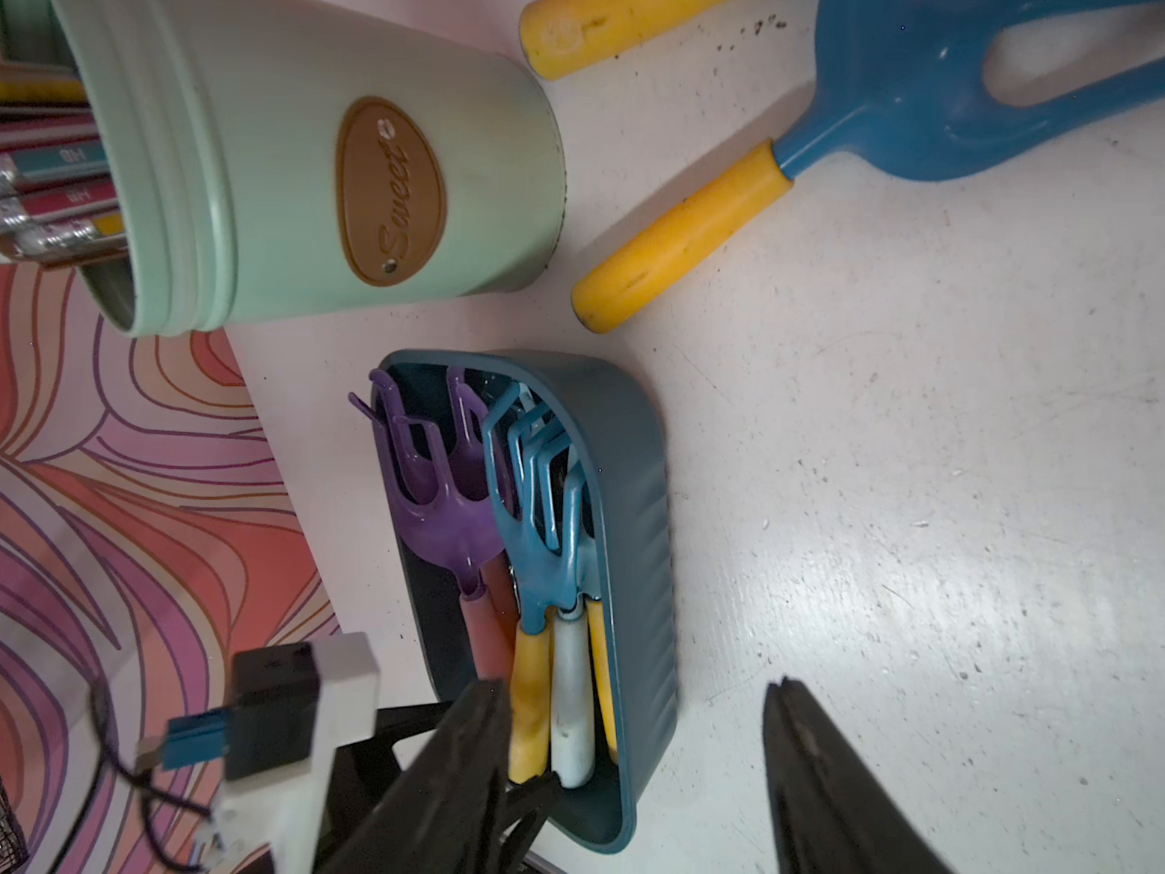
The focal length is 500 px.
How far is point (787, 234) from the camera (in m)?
0.185
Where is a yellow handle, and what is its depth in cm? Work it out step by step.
Pixel: (707, 217)
Edges: (579, 318), (777, 164)
Size in pixels = √((777 − 579)² + (318 − 164)²) = 251 px
Actual size ≈ 9.7 cm
Distance from the camera = focal length × actual size ÷ size in pixels = 500 × 9.7 ÷ 251 = 19.3 cm
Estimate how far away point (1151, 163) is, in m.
0.129
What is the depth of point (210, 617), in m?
0.571
